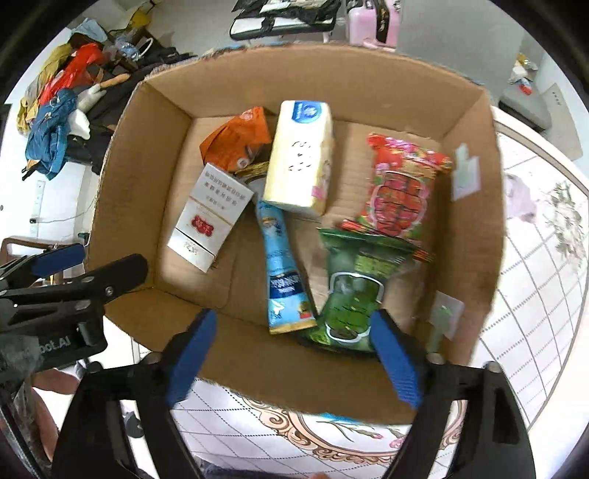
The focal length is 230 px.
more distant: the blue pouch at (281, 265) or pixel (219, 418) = pixel (219, 418)
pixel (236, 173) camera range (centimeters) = 21
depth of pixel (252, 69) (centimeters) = 16
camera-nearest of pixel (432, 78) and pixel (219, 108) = pixel (432, 78)
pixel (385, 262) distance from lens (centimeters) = 16
